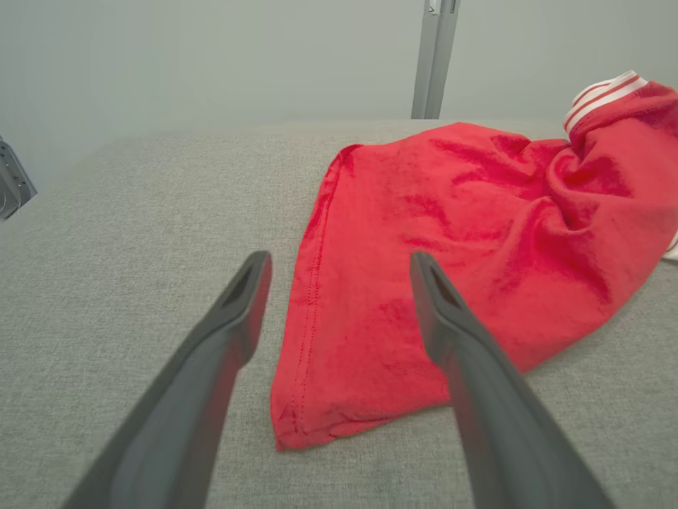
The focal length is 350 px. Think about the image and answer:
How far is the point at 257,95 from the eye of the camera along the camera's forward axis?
733 mm

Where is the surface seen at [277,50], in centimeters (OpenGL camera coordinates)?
(-12.4, 41.8, -67.9)

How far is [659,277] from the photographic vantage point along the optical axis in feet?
0.773

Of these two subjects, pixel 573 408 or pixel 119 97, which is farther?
pixel 119 97

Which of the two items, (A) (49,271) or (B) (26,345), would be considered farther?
(A) (49,271)

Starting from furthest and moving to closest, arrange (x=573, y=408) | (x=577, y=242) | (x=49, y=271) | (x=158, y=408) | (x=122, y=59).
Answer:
(x=122, y=59), (x=49, y=271), (x=577, y=242), (x=573, y=408), (x=158, y=408)

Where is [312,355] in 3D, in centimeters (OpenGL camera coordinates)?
(-1.4, -5.5, -18.8)

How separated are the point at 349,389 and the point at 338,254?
0.102m

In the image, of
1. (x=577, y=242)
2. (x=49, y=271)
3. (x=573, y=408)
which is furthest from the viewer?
(x=49, y=271)

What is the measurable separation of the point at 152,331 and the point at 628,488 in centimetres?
26.5

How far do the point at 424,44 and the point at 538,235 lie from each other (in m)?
0.627

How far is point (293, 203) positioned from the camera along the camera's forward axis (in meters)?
0.296

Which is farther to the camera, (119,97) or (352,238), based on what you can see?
(119,97)

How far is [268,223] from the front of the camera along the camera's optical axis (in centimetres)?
27.6

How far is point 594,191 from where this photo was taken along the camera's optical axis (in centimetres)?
24.3

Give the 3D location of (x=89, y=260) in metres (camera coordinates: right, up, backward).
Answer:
(-0.189, -0.005, -0.251)

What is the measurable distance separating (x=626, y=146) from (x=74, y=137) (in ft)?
3.261

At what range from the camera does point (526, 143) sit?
34.1 cm

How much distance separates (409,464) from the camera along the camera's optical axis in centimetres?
16.8

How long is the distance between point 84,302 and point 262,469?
0.533 feet

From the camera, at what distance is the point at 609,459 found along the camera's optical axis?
0.169 m

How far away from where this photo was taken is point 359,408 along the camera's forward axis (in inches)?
6.61

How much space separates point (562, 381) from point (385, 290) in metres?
0.108
